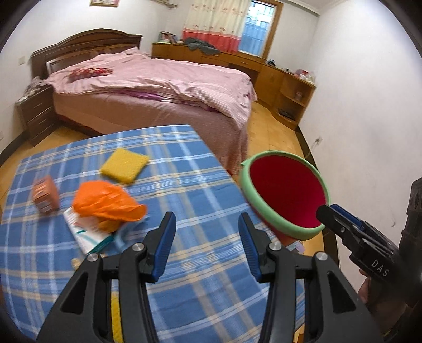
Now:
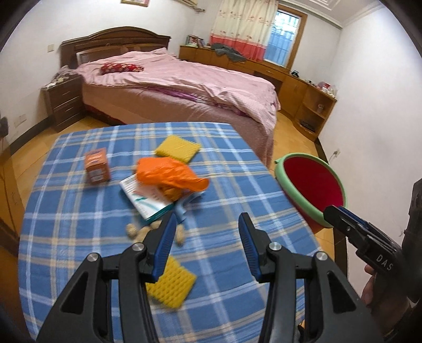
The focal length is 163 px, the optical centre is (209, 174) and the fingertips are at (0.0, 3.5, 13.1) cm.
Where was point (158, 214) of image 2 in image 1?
[98, 248]
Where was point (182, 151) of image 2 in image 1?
[127, 168]
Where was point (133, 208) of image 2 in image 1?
[76, 241]
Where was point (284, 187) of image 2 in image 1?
[249, 198]
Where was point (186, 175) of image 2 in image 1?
[121, 202]
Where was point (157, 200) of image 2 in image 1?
[96, 232]
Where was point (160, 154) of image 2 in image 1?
[105, 174]
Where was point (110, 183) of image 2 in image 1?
[59, 212]
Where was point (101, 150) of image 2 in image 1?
[46, 179]
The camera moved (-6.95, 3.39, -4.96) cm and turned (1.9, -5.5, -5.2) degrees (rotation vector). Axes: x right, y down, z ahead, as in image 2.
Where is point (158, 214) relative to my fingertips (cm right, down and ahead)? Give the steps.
In image 1: (98, 248)
Lens distortion: too large to triangulate
Depth: about 22.9 cm
Right of the camera: about -7.5 cm
Down from the camera: about 6.0 cm
Offset = (right, down, depth) - fingertips = (-7.5, 6.0, 22.9) - (0.0, 3.5, 13.1) = (-7.5, 2.5, 9.8) cm
If I closed now, would that point be between the fingertips? no
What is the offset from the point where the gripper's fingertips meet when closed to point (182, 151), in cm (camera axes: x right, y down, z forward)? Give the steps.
In image 1: (127, 168)
Lens distortion: too large to triangulate
Depth: about 34.5 cm
Right of the camera: about -5.9 cm
Down from the camera: about -4.8 cm
Offset = (right, down, depth) - fingertips = (-5.9, -4.8, 34.5) - (0.0, 3.5, 13.1) = (-5.9, -8.3, 21.4) cm
If I closed now, would that point be between the fingertips? no
